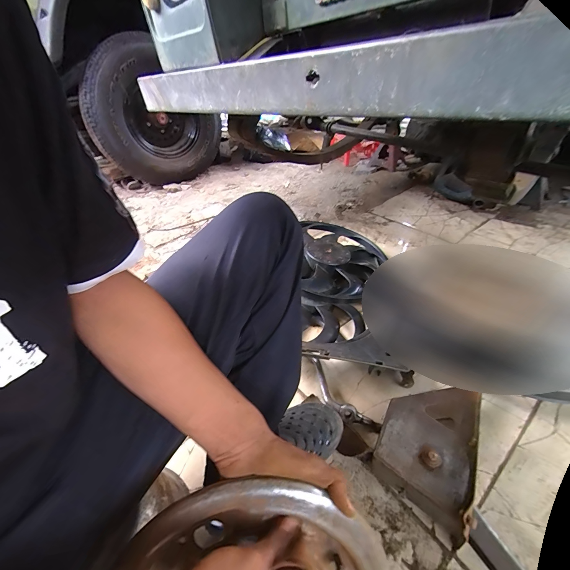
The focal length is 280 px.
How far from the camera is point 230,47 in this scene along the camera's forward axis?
0.75m

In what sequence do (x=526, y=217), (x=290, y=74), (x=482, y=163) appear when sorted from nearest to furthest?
(x=482, y=163), (x=290, y=74), (x=526, y=217)

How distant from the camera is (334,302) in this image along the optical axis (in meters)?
0.70

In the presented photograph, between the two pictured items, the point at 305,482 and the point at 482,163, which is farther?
the point at 482,163

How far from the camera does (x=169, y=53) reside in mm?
858

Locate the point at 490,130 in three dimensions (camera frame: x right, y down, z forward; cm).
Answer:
(34.3, -25.7, 46.0)

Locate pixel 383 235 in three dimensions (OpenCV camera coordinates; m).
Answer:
(0.370, -0.185, 1.035)

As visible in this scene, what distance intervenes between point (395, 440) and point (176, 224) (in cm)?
123.3

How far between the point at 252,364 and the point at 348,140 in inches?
37.85

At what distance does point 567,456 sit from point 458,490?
0.23 meters

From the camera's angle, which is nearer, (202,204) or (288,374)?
(288,374)

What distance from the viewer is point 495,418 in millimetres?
513

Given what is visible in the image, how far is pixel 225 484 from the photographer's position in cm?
27.4

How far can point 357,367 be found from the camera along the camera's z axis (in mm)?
632

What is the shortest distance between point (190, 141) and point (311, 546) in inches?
67.92

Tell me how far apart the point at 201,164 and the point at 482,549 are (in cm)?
184.8

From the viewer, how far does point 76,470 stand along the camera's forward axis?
0.25 metres

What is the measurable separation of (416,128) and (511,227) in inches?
32.17

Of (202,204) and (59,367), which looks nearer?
(59,367)

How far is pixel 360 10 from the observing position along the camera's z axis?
0.60 meters

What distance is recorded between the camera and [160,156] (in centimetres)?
152.3

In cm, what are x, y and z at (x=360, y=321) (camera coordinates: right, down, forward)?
(19.2, 9.3, 70.5)

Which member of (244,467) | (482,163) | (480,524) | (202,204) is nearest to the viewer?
(244,467)
